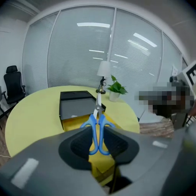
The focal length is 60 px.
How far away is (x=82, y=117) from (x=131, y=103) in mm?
1087

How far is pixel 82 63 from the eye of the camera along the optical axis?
0.792 m

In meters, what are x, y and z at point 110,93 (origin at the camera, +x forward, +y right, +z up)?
(0.521, 0.114, 0.037)

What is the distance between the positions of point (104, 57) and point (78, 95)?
753 millimetres

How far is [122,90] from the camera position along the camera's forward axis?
1.590 ft

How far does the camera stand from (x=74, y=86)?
81.6 centimetres

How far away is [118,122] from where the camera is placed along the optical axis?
11.83 inches

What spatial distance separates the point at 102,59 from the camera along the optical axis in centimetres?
76.9

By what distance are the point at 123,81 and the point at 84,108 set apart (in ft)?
2.845

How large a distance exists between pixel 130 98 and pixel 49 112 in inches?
46.27

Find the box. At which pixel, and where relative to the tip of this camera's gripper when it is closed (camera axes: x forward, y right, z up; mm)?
(72, 105), offset (158, -127, 16)

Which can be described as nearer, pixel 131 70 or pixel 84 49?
pixel 84 49

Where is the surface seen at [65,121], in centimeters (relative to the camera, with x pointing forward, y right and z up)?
(22.9, -14.8, -10.7)

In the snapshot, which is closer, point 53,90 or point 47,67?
point 53,90

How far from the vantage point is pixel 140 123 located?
4.423ft

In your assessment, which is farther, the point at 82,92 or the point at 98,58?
the point at 98,58

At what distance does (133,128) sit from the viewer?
0.264 meters

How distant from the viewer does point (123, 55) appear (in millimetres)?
743
